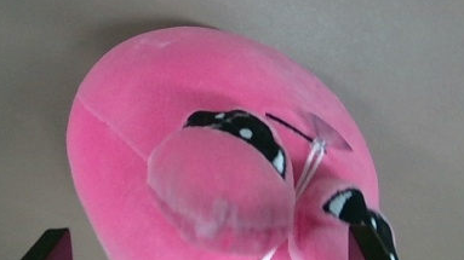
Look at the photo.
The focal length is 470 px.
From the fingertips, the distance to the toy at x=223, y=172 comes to 2.2 cm.
